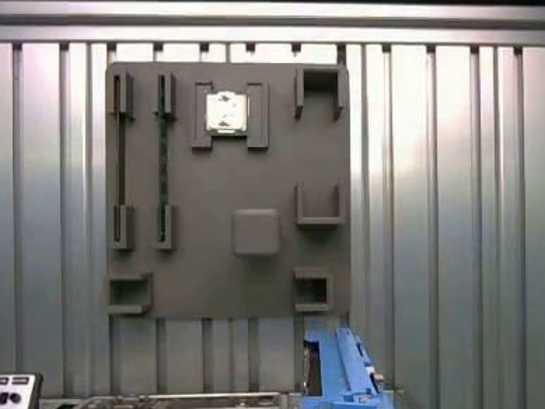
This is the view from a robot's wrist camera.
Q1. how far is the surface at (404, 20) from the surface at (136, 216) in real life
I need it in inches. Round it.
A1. It's about 11 inches.

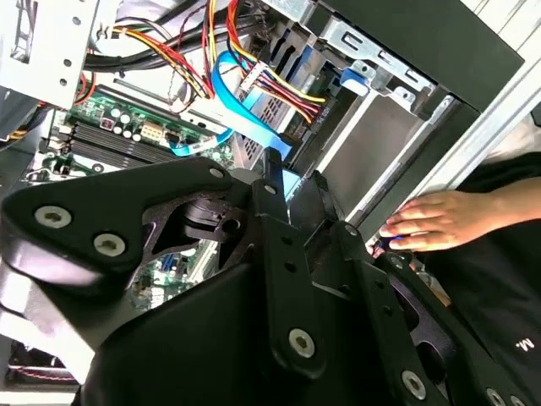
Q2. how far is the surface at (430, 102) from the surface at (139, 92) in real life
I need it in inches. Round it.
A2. It's about 10 inches.

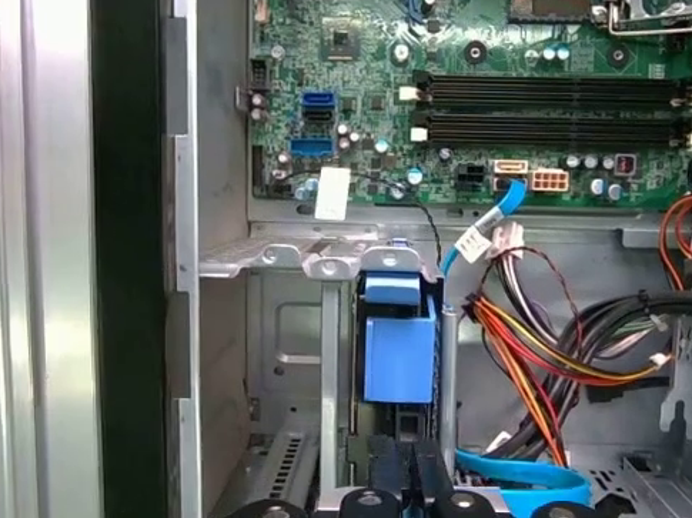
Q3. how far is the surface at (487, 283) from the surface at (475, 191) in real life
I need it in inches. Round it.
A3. It's about 2 inches.

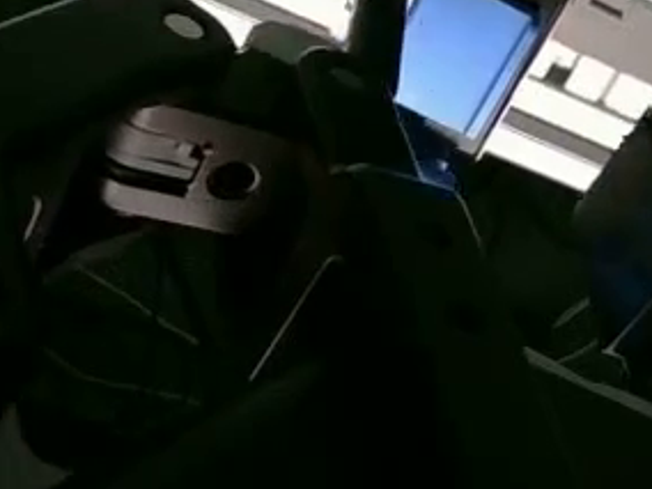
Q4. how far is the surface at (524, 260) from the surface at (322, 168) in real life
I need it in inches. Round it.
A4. It's about 52 inches.

